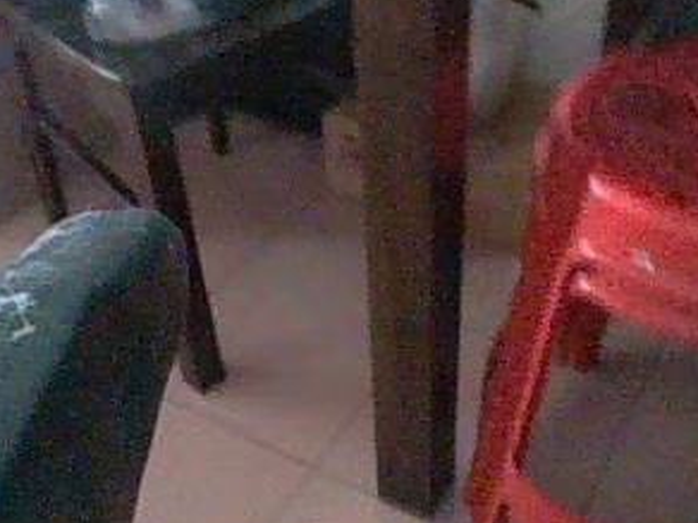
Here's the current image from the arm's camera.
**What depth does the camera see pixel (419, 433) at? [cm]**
89.2

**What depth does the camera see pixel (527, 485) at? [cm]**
82.9

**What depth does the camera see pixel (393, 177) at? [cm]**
72.7

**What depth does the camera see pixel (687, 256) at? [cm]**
64.1

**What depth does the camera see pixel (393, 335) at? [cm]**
83.3

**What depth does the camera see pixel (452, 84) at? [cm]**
68.4

